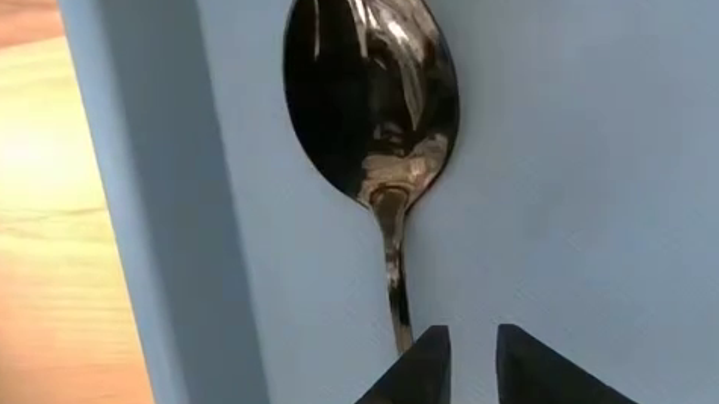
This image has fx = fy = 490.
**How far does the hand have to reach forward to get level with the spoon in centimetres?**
around 3.3 centimeters

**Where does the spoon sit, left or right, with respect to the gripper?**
left

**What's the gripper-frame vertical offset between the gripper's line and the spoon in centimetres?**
up 5.7 centimeters

